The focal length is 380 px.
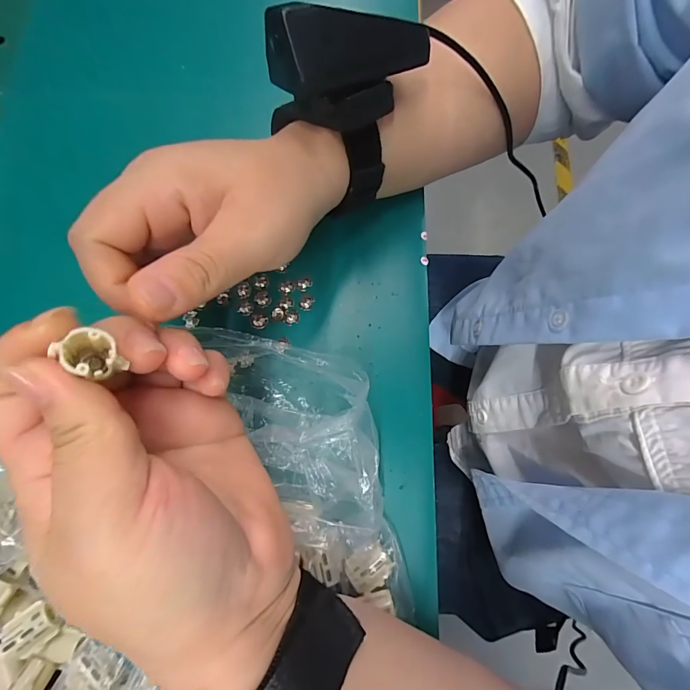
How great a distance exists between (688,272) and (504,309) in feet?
0.379

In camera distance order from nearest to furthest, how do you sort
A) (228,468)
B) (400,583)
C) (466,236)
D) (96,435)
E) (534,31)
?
(96,435), (228,468), (400,583), (534,31), (466,236)

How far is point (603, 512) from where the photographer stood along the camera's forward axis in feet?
0.539

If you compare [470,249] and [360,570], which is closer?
[360,570]

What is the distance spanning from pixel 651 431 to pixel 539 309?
8.8 cm

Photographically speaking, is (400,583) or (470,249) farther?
(470,249)

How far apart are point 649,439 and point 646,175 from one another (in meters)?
0.112

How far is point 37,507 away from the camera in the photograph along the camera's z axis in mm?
112

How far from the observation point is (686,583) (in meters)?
0.130

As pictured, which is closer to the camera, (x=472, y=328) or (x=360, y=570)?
(x=360, y=570)

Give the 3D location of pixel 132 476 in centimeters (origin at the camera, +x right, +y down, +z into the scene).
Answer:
(-6.1, 3.8, 11.0)

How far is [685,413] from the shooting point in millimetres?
148

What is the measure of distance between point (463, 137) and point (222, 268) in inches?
6.68

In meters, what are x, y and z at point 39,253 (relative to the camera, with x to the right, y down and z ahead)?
(-0.580, -0.173, 0.722)

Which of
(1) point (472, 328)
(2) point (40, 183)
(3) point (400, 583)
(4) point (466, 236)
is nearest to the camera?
(3) point (400, 583)

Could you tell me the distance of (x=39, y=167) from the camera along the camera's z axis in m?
0.669

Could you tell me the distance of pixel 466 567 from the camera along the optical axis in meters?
0.396

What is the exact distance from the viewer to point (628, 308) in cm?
17.0

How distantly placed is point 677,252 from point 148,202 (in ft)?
0.684

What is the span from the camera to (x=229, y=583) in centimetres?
12.0

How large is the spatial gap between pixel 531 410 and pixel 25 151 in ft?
2.811

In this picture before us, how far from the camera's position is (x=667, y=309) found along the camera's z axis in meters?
0.157

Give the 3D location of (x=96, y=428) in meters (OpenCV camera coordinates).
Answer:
(-0.072, 0.024, 0.110)
